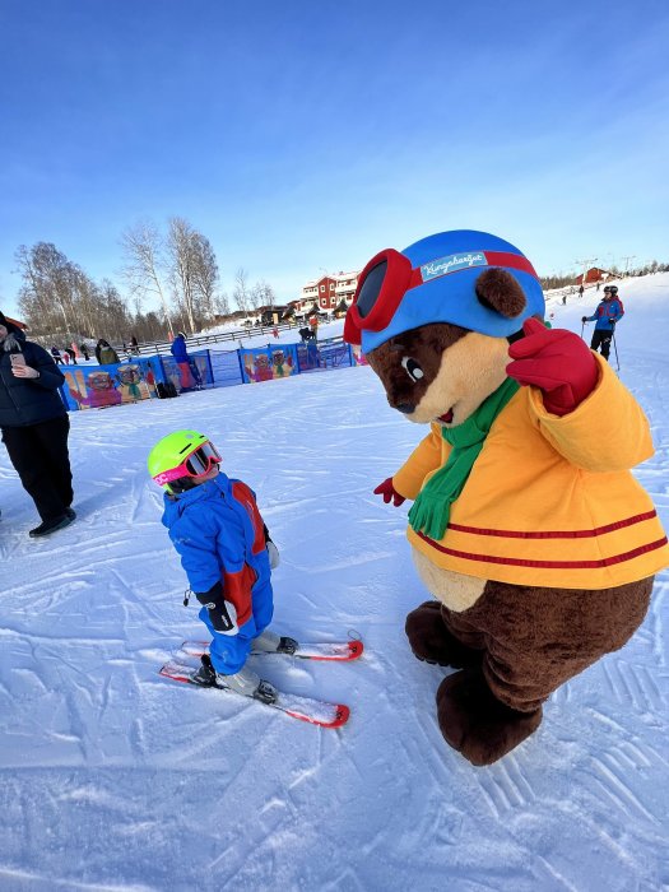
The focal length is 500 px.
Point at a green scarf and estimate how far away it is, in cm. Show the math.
Pixel: (456, 464)
Opposite edges: (418, 532), (506, 379)
Size in the image = sqrt((506 - 418)**2 + (532 - 379)**2) = 177 px
Physical size ~ 57.2 cm
Depth = focal length * physical size / size in the image = 500 * 57.2 / 177 = 161.6 cm
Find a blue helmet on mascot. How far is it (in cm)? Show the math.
Pixel: (438, 288)
Opposite edges: (349, 309), (533, 270)
Size in the image = sqrt((533 - 349)**2 + (309 - 270)**2) = 188 px
Physical size ~ 56.6 cm
Depth = focal length * physical size / size in the image = 500 * 56.6 / 188 = 150.5 cm
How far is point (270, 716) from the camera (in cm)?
224.3
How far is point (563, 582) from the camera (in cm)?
144.2
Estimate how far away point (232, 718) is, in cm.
226.6
